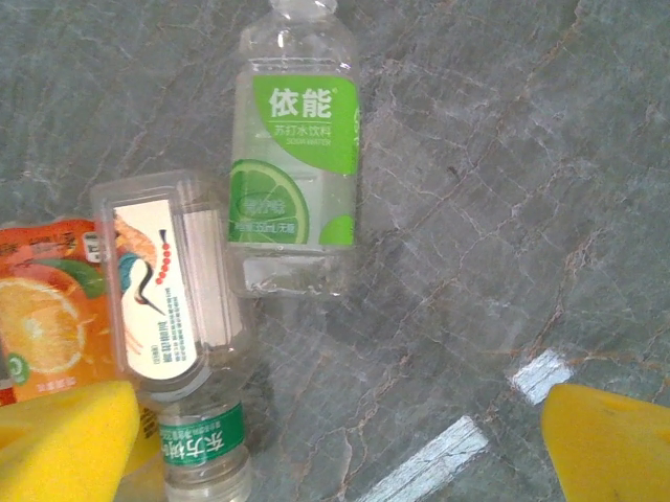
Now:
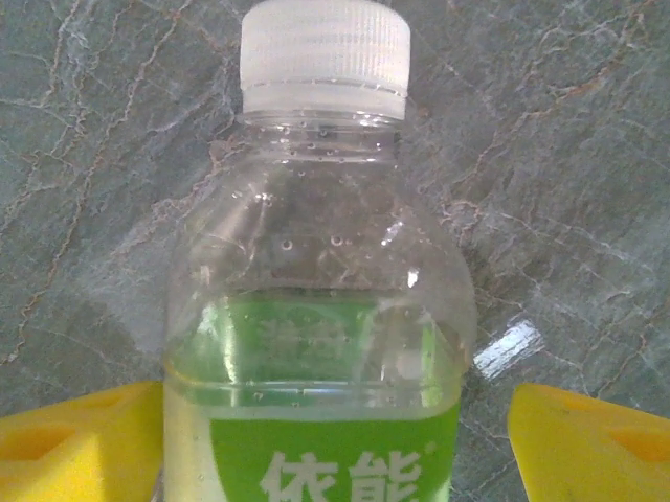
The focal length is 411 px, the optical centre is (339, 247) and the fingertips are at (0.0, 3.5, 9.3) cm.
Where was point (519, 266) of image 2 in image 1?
[425, 92]
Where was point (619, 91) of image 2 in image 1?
[465, 3]
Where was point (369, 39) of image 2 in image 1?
out of view
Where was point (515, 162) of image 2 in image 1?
[417, 39]
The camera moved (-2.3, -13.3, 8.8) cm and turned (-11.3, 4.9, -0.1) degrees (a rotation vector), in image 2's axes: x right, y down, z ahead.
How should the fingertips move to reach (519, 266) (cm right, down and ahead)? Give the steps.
Same point in image 1: (425, 92)
Lens distortion: small
Corrected for the turn = (425, 92) rotated by (11.3, -4.9, 0.1) degrees = (396, -6)
Disparity in y = -6 - 266 = -272 px
Pixels from centre = -6 - 247 = -253 px
Depth = (focal length * move down - pixels from centre * move ahead) / disparity = (411 * (-13.3) - (-253) * 8.8) / (-272) = (-5466.3 - (-2226.4)) / (-272) = -3239.9 / (-272) = 11.9 cm
Right of the camera = (x - centre x) * depth / focal length = (519 - 339) * 11.9 / 411 = 5.2 cm
Down from the camera = (y - centre y) * depth / focal length = (266 - 247) * 11.9 / 411 = 0.6 cm
Offset = (right, down, depth) - fingertips = (5.2, 0.6, 11.9) - (0.0, 3.5, 9.3) = (5.2, -2.9, 2.6) cm
Between the fingers? no
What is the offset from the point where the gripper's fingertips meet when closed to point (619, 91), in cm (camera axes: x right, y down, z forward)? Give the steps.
Same point in image 1: (465, 3)
Lens distortion: small
Corrected for the turn = (465, 3) rotated by (11.3, -4.9, 0.1) degrees = (444, -114)
Disparity in y = -114 - 91 = -205 px
Pixels from centre = -114 - 247 = -361 px
Depth = (focal length * move down - pixels from centre * move ahead) / disparity = (411 * (-13.3) - (-361) * 8.8) / (-205) = (-5466.3 - (-3176.8)) / (-205) = -2289.5 / (-205) = 11.2 cm
Right of the camera = (x - centre x) * depth / focal length = (619 - 339) * 11.2 / 411 = 7.6 cm
Down from the camera = (y - centre y) * depth / focal length = (91 - 247) * 11.2 / 411 = -4.3 cm
Offset = (right, down, depth) - fingertips = (7.6, -4.3, 11.2) - (0.0, 3.5, 9.3) = (7.6, -7.8, 1.9) cm
Between the fingers? no
